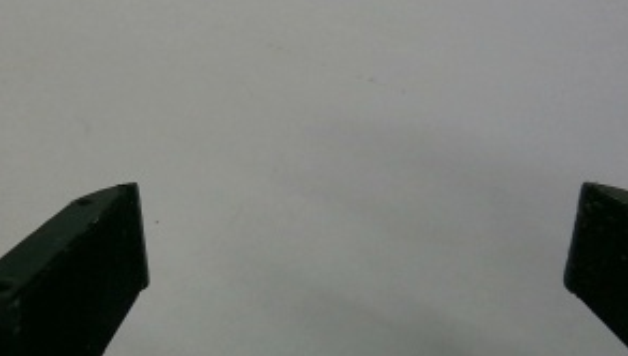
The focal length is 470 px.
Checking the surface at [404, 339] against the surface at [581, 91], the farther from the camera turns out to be the surface at [581, 91].
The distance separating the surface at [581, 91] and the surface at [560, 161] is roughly 1.6 inches.
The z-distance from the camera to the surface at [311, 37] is 8.3 inches.
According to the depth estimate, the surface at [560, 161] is 6.3 inches from the camera.
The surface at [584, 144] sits 6.5 inches from the camera.
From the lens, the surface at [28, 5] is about 9.5 inches away.
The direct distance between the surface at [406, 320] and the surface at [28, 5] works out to 9.7 inches.
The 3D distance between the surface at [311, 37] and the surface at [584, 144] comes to 4.7 inches.
